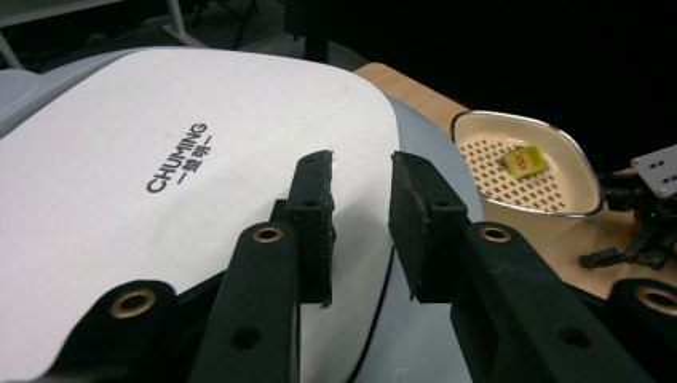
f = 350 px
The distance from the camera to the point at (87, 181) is 12.2 cm.
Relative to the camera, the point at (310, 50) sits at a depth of 162.8 cm.
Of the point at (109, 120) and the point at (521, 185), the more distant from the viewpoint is the point at (521, 185).
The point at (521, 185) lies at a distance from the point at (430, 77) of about 111.1 cm.
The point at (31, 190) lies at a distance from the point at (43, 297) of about 3.7 cm.
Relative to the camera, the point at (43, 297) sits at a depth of 9.8 cm.
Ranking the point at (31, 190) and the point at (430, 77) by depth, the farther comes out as the point at (430, 77).
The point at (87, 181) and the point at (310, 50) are 164.6 cm apart.
